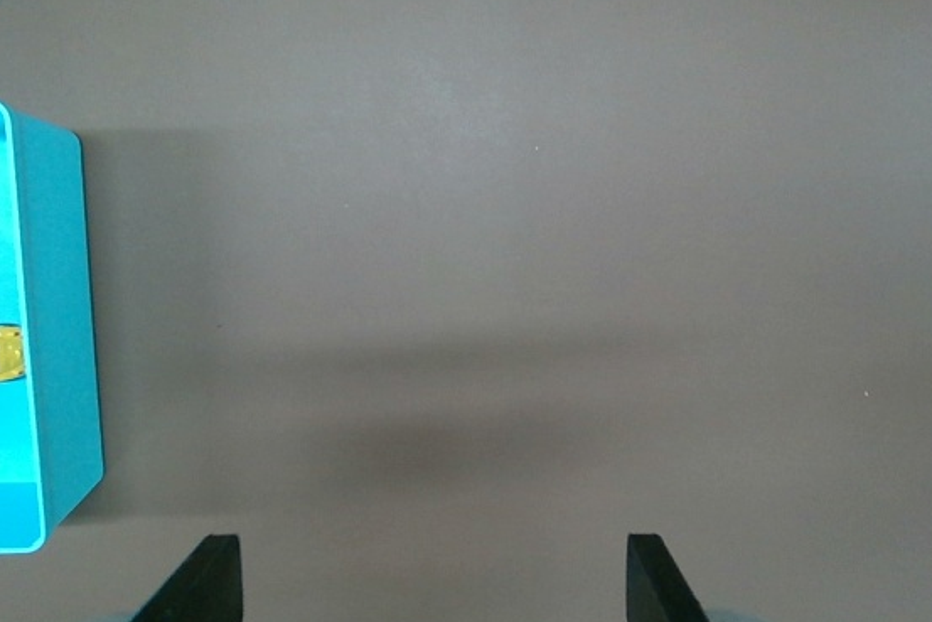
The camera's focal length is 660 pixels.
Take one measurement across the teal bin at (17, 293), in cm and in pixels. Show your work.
Real size ≈ 31.3 cm
Edge pixels: (17, 113), (17, 552)
Size in the image = 552 - 113 = 439 px
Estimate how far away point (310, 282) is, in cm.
55.4
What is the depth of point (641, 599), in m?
0.14
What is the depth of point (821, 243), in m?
0.57
